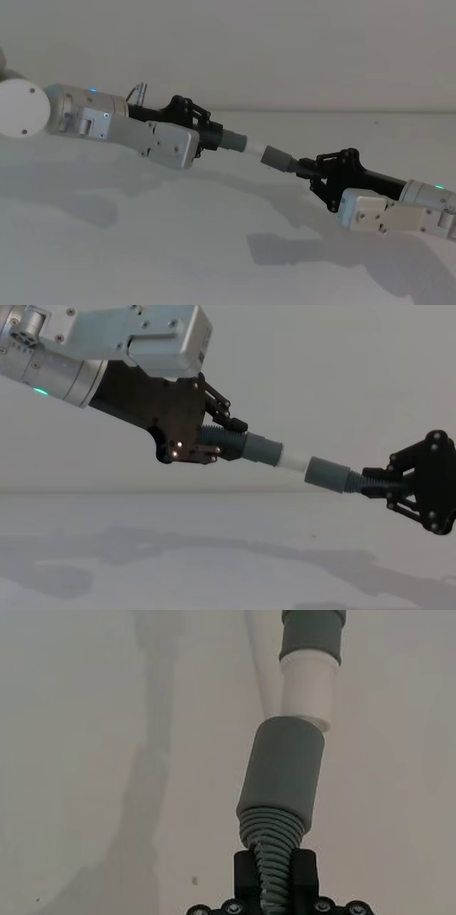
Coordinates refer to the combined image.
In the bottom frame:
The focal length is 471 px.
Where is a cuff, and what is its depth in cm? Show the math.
Position in the image: (281, 779)
Opposite edges: (249, 763), (318, 780)
Apparent span = sqrt((318 - 249)**2 + (780 - 763)**2) = 71 px
Real span ~ 2.8 cm
Depth = focal length * real span / apparent span = 471 * 2.8 / 71 = 18.6 cm
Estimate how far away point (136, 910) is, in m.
0.227
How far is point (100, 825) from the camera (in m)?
0.224
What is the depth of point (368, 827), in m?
0.437
